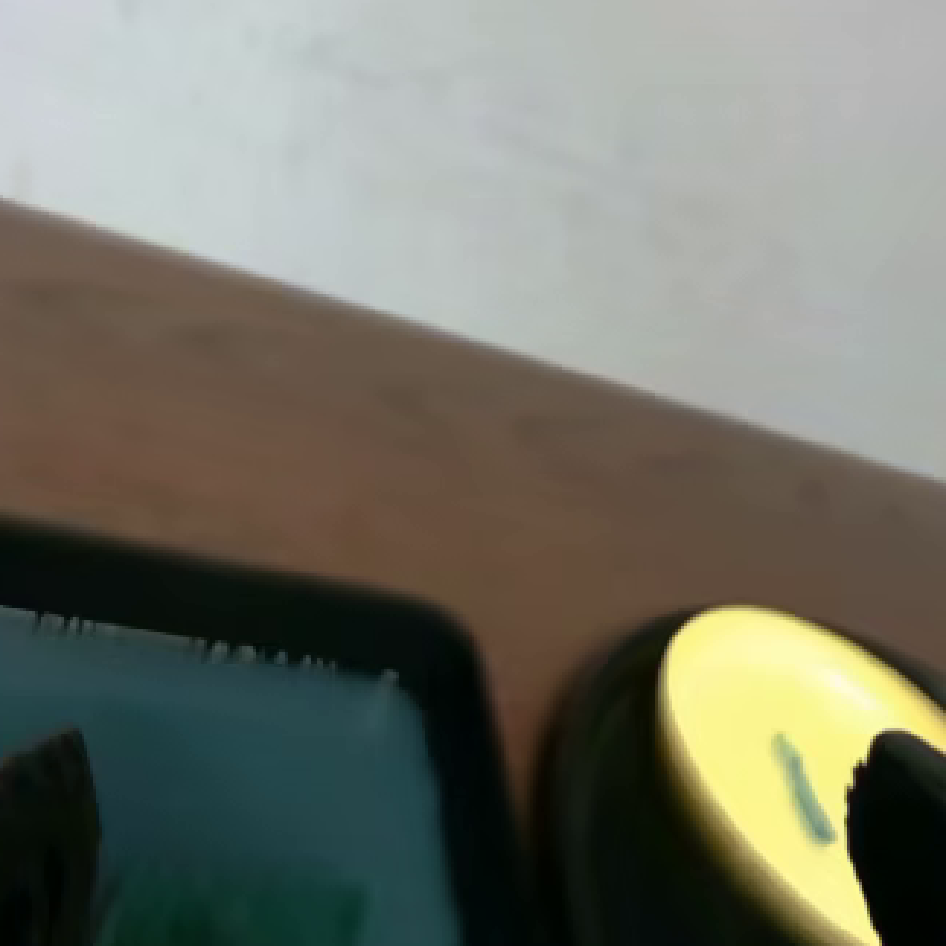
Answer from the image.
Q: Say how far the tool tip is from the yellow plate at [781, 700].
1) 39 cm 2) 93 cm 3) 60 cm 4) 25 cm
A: 1) 39 cm
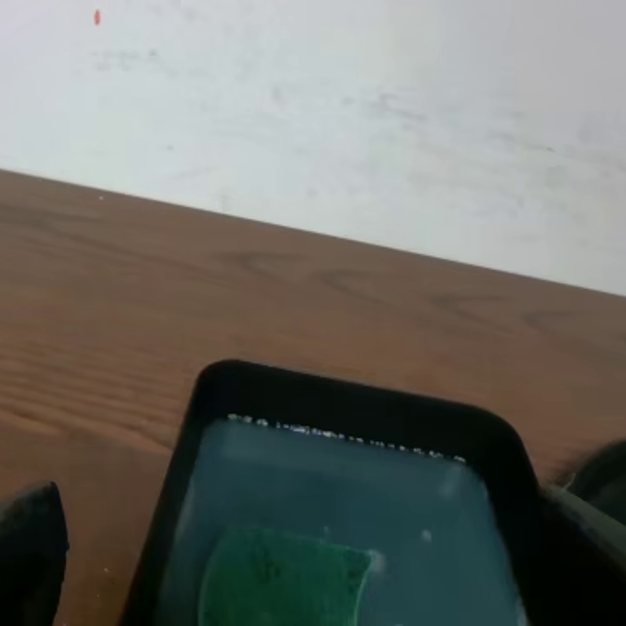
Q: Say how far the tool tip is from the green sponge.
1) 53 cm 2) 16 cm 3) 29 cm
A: 2) 16 cm
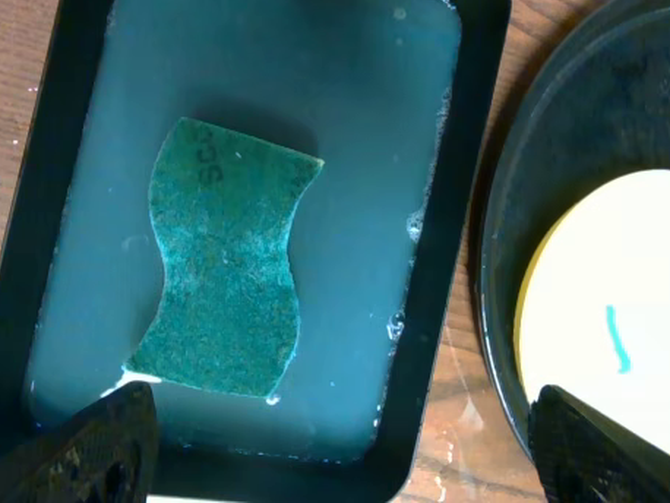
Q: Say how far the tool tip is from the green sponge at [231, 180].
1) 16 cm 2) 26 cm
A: 1) 16 cm
